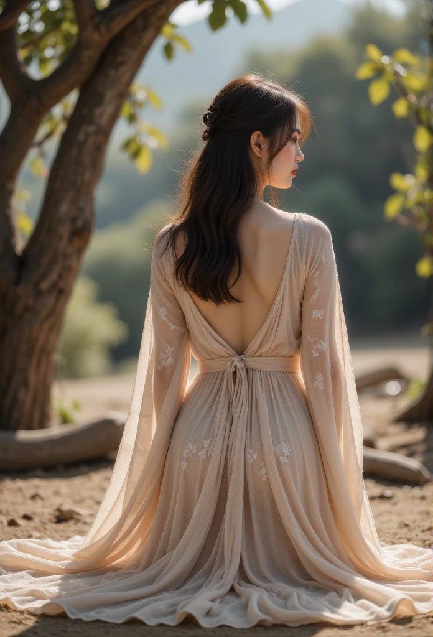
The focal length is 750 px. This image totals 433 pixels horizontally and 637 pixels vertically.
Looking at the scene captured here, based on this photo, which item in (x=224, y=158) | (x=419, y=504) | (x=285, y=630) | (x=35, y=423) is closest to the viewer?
(x=285, y=630)

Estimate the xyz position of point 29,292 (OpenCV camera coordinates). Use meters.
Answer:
(-1.07, -0.15, 4.26)

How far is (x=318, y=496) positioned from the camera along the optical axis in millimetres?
2445

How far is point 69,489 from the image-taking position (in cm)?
398

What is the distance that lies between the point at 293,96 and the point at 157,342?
0.96 metres

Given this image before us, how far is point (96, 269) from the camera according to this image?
1467 inches

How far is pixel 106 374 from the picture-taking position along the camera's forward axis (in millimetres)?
20188

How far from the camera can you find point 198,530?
2387 mm

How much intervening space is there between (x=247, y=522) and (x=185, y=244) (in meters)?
0.93

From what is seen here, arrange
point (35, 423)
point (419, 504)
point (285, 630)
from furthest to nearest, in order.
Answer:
point (35, 423), point (419, 504), point (285, 630)

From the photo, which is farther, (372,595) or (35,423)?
(35,423)

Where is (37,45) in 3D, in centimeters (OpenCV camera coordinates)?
(-116, -178, 486)

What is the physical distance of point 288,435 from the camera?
2.41 m

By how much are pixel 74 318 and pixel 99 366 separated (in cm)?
150

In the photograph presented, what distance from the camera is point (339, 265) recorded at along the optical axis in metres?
28.5

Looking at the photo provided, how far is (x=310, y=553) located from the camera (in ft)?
7.55

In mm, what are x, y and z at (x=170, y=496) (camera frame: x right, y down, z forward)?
(-158, 607, 2553)

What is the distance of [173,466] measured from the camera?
8.29 ft

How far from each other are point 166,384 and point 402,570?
100cm

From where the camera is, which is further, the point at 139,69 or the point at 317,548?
the point at 139,69

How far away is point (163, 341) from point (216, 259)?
0.42m

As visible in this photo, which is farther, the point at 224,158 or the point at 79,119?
the point at 79,119

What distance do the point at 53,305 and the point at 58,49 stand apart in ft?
7.43
